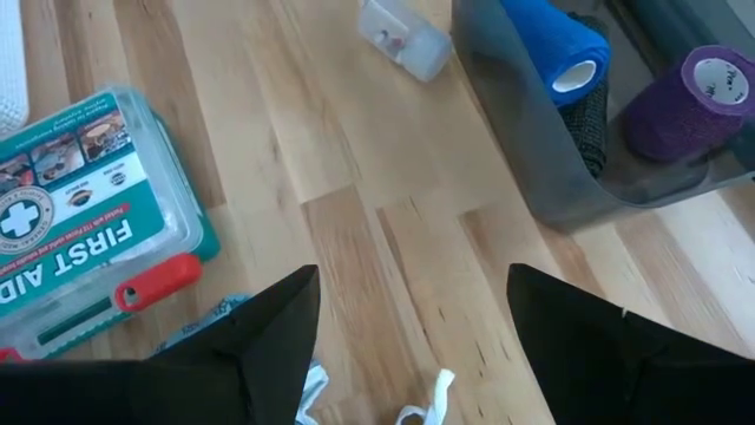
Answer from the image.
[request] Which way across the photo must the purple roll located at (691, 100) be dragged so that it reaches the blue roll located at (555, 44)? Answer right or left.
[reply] left
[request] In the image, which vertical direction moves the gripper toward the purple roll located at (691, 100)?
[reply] up
